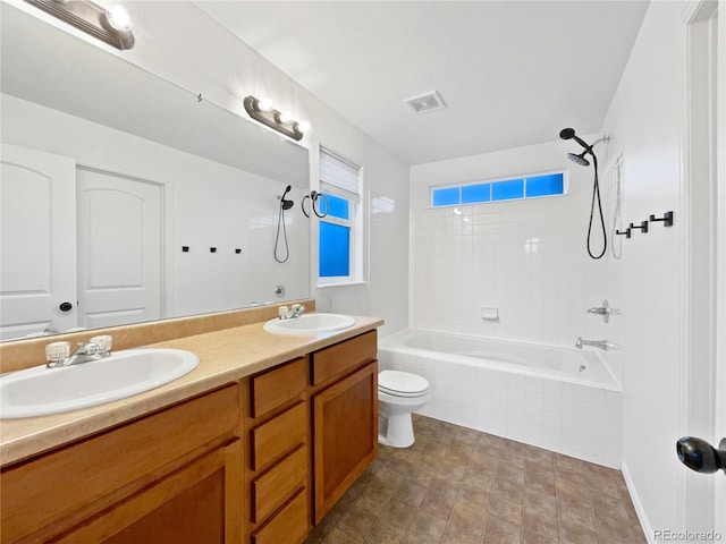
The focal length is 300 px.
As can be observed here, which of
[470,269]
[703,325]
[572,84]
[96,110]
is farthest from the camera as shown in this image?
[470,269]

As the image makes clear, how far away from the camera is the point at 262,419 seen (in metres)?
1.06

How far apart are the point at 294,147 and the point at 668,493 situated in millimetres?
2513

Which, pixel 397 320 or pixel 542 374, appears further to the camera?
pixel 397 320

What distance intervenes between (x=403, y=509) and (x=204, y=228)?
177cm

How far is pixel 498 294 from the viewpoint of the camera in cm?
315

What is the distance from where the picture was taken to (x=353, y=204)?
2691 mm

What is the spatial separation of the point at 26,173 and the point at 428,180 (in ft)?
10.7

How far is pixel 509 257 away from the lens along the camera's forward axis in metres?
3.09

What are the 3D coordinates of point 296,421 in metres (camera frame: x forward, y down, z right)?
(1.19, 0.60, -0.27)

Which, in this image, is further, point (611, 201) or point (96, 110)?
point (611, 201)

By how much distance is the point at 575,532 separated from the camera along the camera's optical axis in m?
1.41

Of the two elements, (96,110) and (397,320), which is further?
(397,320)

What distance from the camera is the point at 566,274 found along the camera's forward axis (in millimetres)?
2834

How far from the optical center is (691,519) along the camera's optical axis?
97cm

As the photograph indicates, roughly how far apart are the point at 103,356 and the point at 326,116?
204 cm

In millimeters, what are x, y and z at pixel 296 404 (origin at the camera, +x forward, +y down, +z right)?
(1204, 539, -271)

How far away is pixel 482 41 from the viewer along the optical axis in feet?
5.35

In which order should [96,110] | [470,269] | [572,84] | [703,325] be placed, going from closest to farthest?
1. [703,325]
2. [96,110]
3. [572,84]
4. [470,269]

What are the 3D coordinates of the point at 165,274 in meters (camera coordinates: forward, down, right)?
(1.32, 0.01, -0.89)

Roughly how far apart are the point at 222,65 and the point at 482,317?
3.10 meters

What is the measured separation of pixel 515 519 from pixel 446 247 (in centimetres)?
249

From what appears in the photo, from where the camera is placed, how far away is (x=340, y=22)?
1.52 m
